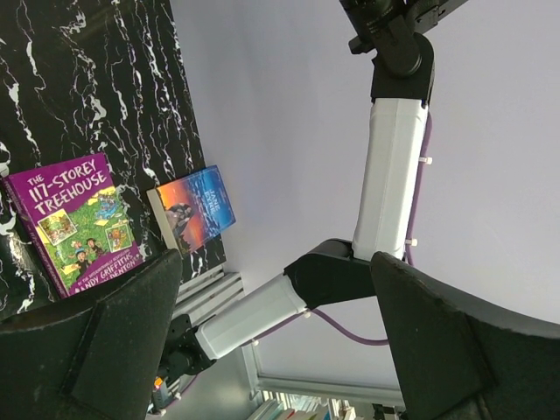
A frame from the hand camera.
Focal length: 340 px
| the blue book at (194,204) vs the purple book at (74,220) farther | The blue book |
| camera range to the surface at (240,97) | 77.3 cm |
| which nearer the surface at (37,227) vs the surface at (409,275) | The surface at (409,275) |
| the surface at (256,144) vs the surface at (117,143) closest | The surface at (117,143) |
